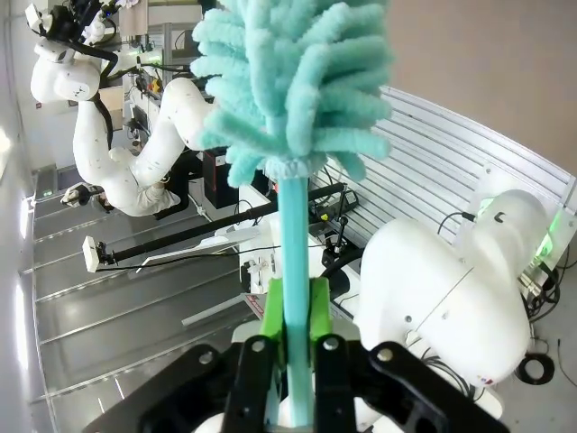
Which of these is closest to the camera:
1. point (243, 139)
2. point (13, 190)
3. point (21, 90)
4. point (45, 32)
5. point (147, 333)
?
point (243, 139)

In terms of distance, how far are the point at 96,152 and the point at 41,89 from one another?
280 mm

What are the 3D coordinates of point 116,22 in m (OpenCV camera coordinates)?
(-1.390, -1.637, 2.022)

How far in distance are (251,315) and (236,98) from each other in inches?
130.76

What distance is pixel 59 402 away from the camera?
2.048m

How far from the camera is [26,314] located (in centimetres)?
258.8

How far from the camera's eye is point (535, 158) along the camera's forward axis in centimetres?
48.8

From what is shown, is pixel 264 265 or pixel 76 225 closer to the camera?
pixel 264 265

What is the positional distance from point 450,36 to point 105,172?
0.947 meters

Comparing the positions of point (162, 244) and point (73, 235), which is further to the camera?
point (73, 235)

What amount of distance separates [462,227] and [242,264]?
1.052m

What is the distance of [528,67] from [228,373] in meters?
0.530

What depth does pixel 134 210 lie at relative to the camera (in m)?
1.019

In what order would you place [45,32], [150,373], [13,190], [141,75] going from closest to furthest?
[45,32] → [141,75] → [150,373] → [13,190]

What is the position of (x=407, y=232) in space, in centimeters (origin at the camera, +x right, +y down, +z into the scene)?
(15.1, 1.1, 39.3)

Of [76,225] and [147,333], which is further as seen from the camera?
[76,225]

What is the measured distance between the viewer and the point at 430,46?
1.533ft

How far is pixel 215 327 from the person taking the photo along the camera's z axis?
120.99 inches

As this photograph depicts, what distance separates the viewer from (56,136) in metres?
4.993

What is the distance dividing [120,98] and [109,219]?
198.8cm

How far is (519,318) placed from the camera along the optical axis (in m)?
0.296

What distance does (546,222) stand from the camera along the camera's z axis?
485 mm

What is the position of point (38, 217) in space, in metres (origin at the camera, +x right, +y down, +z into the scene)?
(-3.759, -0.087, 3.884)
